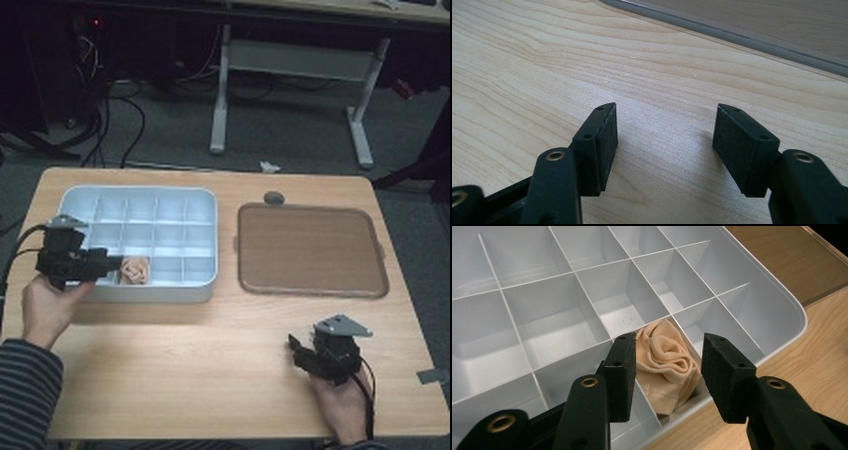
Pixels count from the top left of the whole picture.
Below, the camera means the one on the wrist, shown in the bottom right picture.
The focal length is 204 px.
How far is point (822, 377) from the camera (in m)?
0.268
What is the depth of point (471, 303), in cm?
16.2
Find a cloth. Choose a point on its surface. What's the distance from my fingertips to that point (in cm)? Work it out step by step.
Where the fingertips would meet: pixel (667, 351), depth ≈ 11.4 cm
Cloth: pixel (669, 362), depth ≈ 16.3 cm
Forward = object depth - fingertip depth = 16.3 - 11.4 = 4.9 cm
Right of the fingertips ≈ 0.6 cm
Down from the fingertips ≈ 1.1 cm
Total distance = √(forward² + right² + down²) = √(4.9² + 0.6² + 1.1²) = 5.1 cm
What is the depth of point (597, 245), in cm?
26.3
